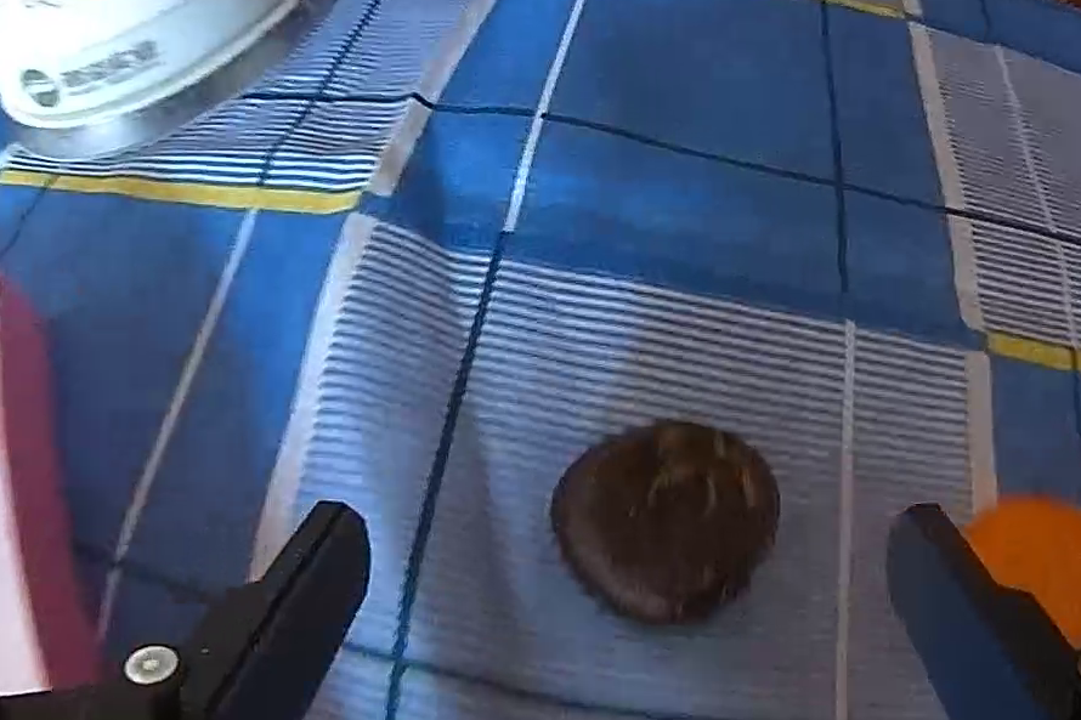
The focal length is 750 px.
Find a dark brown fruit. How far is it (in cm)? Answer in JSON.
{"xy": [666, 521], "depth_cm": 13.9}
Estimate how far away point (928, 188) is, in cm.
22.7
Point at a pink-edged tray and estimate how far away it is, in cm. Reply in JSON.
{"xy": [28, 454], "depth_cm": 13.4}
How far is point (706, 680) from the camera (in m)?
0.142
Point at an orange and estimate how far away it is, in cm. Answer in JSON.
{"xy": [1054, 557], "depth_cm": 13.0}
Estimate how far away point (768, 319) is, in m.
0.192
